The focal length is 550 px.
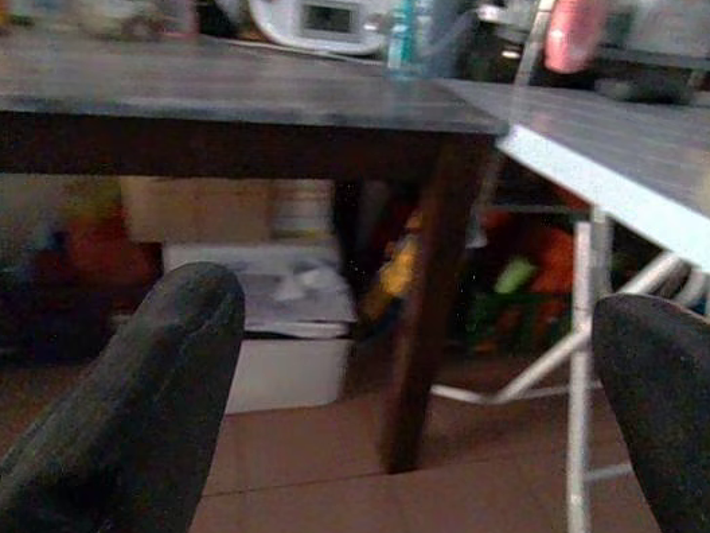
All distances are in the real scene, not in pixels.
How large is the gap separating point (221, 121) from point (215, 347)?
1.870 feet

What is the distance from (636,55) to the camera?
1033mm

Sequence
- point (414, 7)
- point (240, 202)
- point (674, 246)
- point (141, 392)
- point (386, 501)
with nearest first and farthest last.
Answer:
point (141, 392), point (674, 246), point (414, 7), point (386, 501), point (240, 202)

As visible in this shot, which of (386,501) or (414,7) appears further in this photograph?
(386,501)

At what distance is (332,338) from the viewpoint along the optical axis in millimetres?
1038

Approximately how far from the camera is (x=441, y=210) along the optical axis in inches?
29.48

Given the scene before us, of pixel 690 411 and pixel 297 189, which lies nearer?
pixel 690 411

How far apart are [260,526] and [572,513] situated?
51.6cm

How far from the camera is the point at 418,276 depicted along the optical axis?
81.8 cm

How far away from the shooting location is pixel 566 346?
2.838ft

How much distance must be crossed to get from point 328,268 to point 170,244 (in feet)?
1.09

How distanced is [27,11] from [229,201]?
45.0 centimetres

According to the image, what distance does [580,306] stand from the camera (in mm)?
881

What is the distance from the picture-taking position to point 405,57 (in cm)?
85.4

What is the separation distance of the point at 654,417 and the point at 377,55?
974 mm

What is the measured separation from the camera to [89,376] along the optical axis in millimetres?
69

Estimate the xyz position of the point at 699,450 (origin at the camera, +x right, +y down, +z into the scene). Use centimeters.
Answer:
(4.5, 2.4, 6.8)

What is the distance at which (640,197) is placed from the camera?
1.648 ft

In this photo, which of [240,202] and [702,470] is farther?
[240,202]

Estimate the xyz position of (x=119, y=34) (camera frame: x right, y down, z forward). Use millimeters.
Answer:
(-378, -373, 895)

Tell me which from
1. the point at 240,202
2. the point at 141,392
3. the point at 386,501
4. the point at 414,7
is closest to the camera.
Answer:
the point at 141,392

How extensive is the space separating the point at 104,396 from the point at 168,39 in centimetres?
101.1

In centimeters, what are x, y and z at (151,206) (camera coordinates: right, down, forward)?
(-40.0, -11.8, 109.8)
